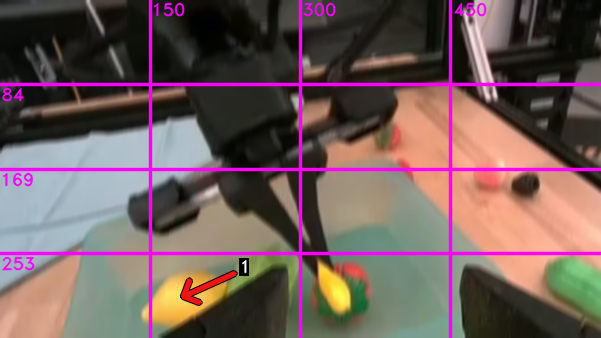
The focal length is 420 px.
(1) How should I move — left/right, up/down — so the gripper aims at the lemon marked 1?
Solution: left 12.0 cm; down 10.2 cm
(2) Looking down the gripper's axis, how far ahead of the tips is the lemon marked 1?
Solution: 16.1 cm
